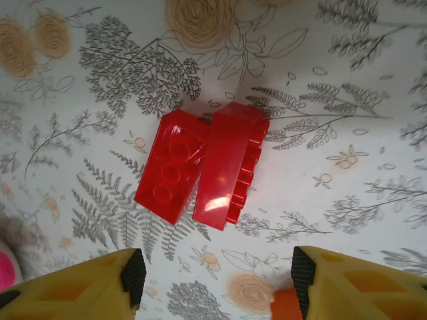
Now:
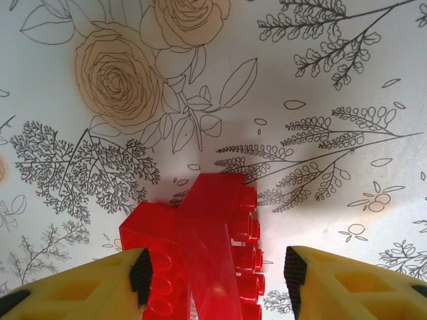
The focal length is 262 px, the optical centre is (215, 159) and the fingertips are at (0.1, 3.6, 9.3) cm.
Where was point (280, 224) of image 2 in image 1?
[274, 159]
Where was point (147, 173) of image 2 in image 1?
[190, 89]
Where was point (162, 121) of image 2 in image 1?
[220, 52]
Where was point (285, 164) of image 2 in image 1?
[296, 113]
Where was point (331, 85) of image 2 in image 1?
[349, 65]
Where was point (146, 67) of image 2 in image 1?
[227, 6]
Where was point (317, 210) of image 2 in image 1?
[305, 155]
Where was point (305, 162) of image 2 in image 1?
[310, 116]
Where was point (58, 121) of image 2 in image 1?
[136, 24]
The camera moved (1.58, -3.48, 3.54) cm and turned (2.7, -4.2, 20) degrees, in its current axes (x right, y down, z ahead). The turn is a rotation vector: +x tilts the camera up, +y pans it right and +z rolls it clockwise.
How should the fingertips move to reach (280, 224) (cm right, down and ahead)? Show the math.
Same point in image 1: (274, 159)
Lens distortion: small
With the camera's turn undone = (274, 159) rotated by (-2.7, 4.2, -20) degrees = (293, 147)
Disparity in y = 147 − 224 = -77 px
Pixels from centre = 147 − 159 = -12 px
Depth = (focal length × move down − pixels from centre × move ahead) ÷ disparity = (262 × (-3.48) − (-12) × 3.54) ÷ (-77) = (-911.76 − (-42.48)) ÷ (-77) = -869.28 ÷ (-77) = 11.3 cm
Right of the camera = (x − centre x) × depth ÷ focal length = (280 − 215) × 11.3 ÷ 262 = 2.8 cm
Down from the camera = (y − centre y) × depth ÷ focal length = (224 − 159) × 11.3 ÷ 262 = 2.8 cm
Offset = (right, down, depth) − fingertips = (2.8, 2.8, 11.3) − (0.1, 3.6, 9.3) = (2.7, -0.8, 2.0) cm
If I closed now, would that point be between the fingertips? no
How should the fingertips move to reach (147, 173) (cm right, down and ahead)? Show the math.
Same point in image 1: (190, 89)
Lens distortion: small
With the camera's turn undone = (190, 89) rotated by (-2.7, 4.2, -20) degrees = (189, 111)
Disparity in y = 111 − 173 = -62 px
Pixels from centre = 111 − 159 = -48 px
Depth = (focal length × move down − pixels from centre × move ahead) ÷ disparity = (262 × (-3.48) − (-48) × 3.54) ÷ (-62) = (-911.76 − (-169.92)) ÷ (-62) = -741.84 ÷ (-62) = 12.0 cm
Right of the camera = (x − centre x) × depth ÷ focal length = (147 − 215) × 12.0 ÷ 262 = -3.1 cm
Down from the camera = (y − centre y) × depth ÷ focal length = (173 − 159) × 12.0 ÷ 262 = 0.6 cm
Offset = (right, down, depth) − fingertips = (-3.1, 0.6, 12.0) − (0.1, 3.6, 9.3) = (-3.2, -3.0, 2.7) cm
If I closed now, would that point be between the fingertips? no
